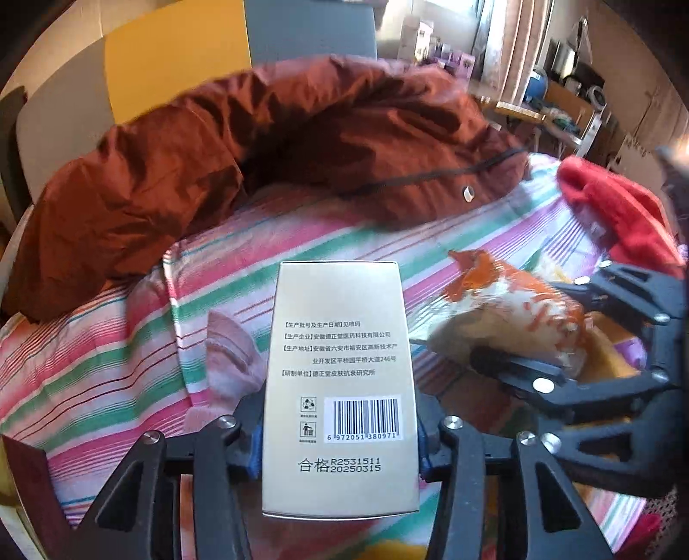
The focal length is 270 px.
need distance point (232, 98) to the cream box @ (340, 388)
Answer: ~7.8 inches
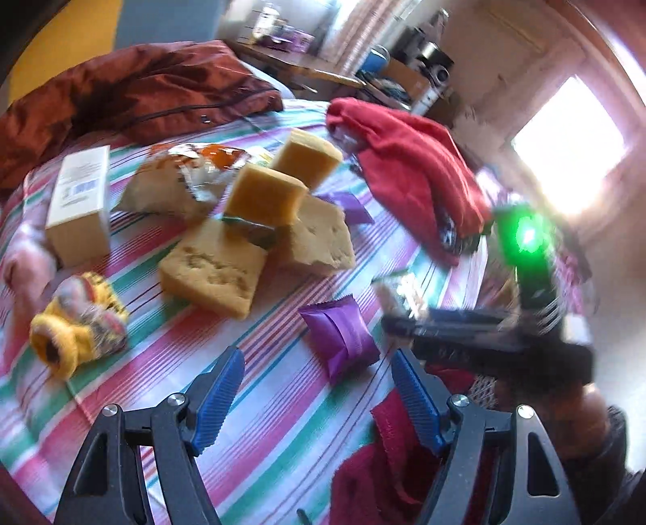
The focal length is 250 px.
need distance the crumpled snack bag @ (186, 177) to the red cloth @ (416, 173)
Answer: ~12.8 inches
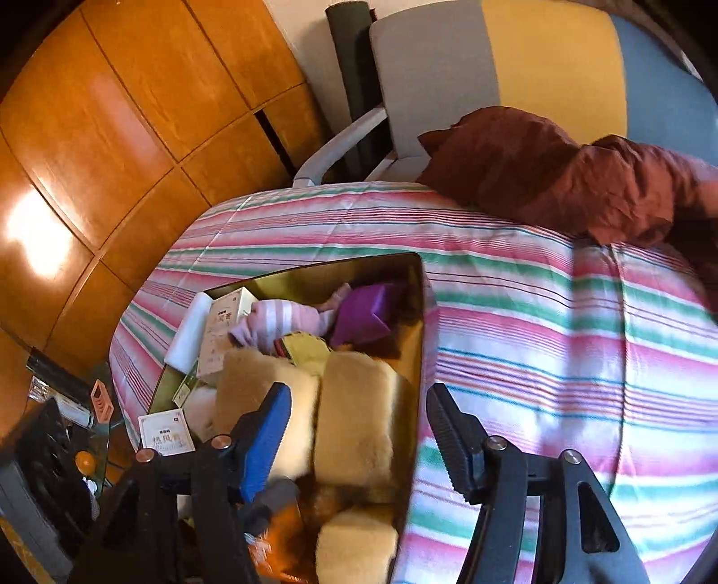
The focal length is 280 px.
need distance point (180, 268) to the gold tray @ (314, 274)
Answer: ~17.2 inches
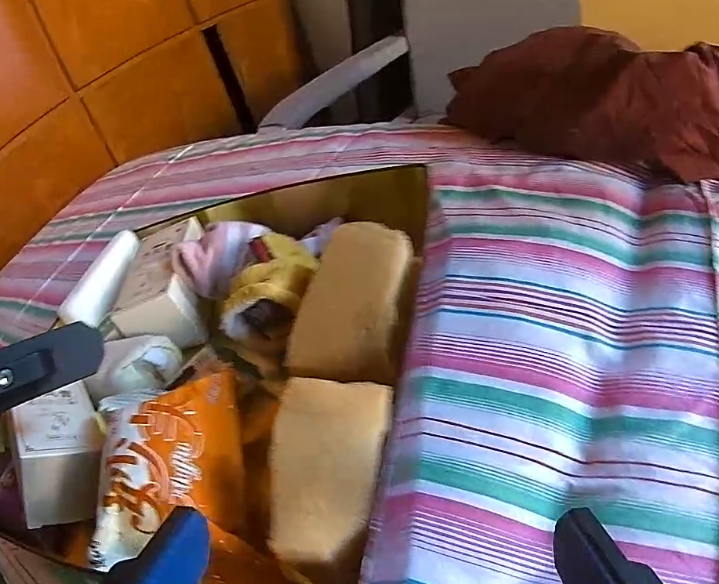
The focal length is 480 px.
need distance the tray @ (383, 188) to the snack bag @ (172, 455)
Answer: ~8.8 inches
